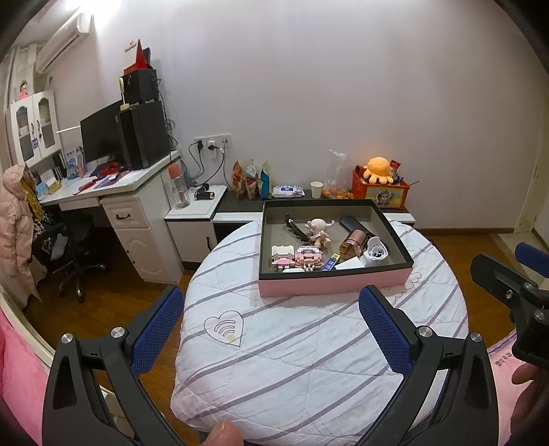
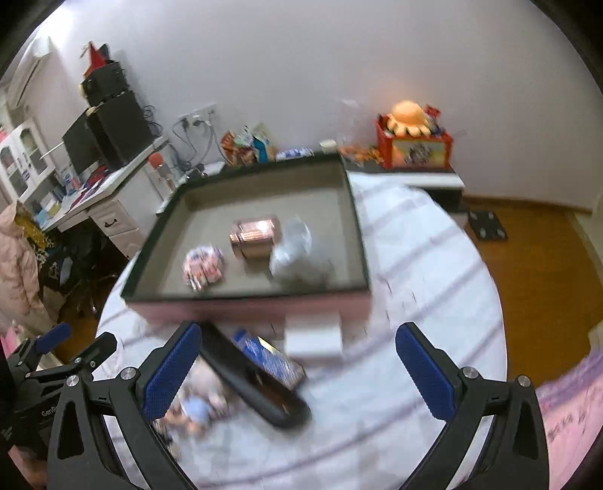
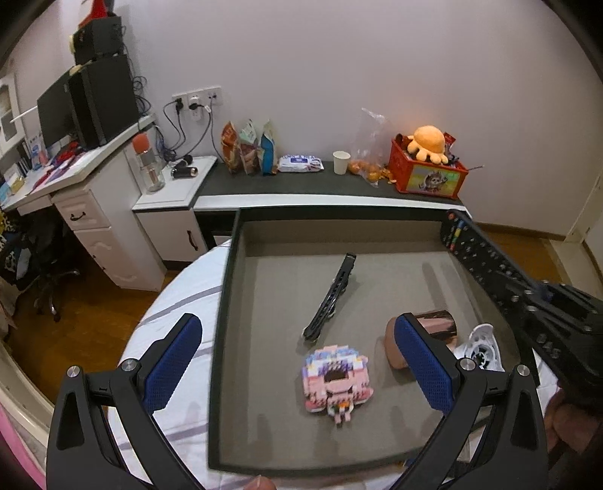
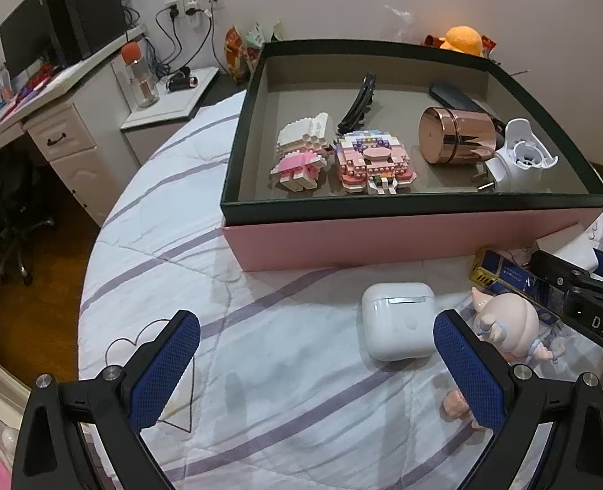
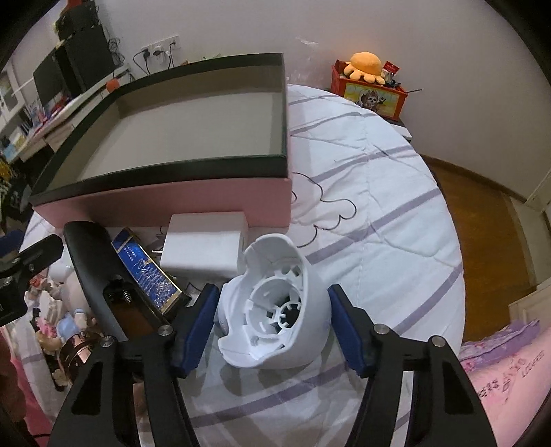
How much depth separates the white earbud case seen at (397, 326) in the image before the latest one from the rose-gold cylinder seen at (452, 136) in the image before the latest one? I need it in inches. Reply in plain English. 1.7 inches farther.
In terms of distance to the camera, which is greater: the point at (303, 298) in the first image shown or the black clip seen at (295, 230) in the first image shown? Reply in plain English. The black clip seen at (295, 230) in the first image shown is further.
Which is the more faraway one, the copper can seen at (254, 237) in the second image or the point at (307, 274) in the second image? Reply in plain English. The copper can seen at (254, 237) in the second image, it's more distant.
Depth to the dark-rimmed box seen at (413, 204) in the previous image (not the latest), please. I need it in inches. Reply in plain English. Depth: 4.9 inches.
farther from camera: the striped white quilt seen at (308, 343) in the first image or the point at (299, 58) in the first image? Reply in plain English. That's the point at (299, 58) in the first image.
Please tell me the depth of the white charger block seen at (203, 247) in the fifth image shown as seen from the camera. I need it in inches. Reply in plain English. Looks like 4.6 inches.
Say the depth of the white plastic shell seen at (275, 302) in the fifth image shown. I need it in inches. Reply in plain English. Around 3.6 inches.
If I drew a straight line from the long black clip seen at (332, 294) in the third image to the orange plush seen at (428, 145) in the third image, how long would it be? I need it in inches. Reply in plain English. Just about 34.6 inches.
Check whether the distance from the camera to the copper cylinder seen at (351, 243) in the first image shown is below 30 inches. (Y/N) Y
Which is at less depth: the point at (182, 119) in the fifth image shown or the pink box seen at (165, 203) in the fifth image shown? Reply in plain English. That's the pink box seen at (165, 203) in the fifth image shown.
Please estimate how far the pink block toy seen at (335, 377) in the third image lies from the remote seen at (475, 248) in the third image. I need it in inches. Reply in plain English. About 6.6 inches, straight-line.
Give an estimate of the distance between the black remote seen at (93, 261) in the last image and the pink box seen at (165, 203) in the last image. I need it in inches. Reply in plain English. approx 2.7 inches
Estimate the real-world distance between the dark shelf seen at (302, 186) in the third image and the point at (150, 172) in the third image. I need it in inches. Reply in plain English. 25.4 inches or so.
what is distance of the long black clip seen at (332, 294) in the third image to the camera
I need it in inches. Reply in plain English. Its depth is about 8.2 inches.
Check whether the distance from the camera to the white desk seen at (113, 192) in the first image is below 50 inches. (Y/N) Y
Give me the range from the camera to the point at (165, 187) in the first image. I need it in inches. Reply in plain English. Roughly 44.2 inches from the viewpoint.
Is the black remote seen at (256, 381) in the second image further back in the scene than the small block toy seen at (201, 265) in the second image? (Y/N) N
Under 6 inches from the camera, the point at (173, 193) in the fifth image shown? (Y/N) Y
